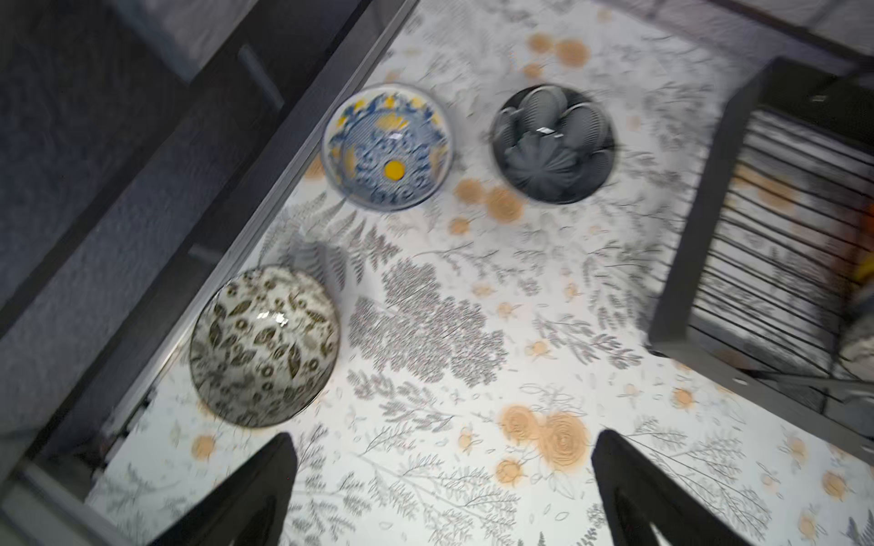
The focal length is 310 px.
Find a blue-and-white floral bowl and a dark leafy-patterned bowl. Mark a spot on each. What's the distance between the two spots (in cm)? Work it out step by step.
Blue-and-white floral bowl: pixel (387, 143), depth: about 32.7 cm
Dark leafy-patterned bowl: pixel (265, 338), depth: about 28.5 cm
Offset across the image: about 21.4 cm
Depth offset = 32.7 - 28.5 = 4.2 cm
Straight-line distance = sqrt(offset across the image^2 + depth offset^2) = sqrt(21.4^2 + 4.2^2) = 21.8 cm
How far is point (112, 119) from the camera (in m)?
0.208
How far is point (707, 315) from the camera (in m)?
0.299
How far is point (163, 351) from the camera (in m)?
0.302
